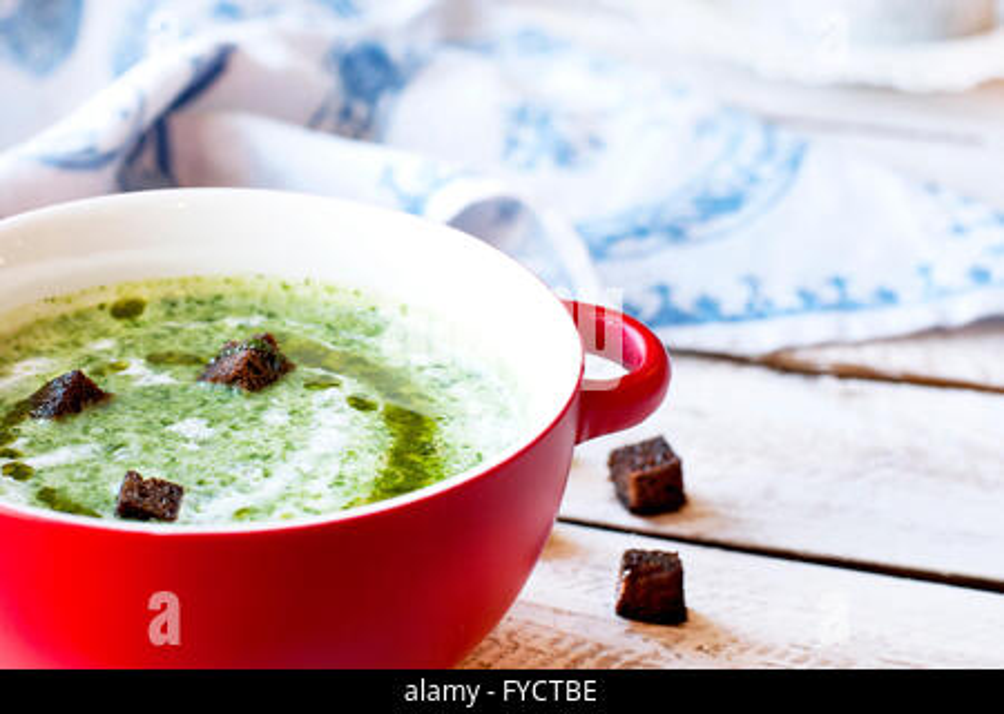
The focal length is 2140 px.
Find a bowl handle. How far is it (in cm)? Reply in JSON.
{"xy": [619, 389], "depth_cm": 41.5}
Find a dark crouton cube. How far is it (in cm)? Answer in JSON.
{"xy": [248, 364], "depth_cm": 43.4}
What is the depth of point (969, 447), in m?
0.528
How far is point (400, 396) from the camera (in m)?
0.448
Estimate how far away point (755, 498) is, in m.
0.503
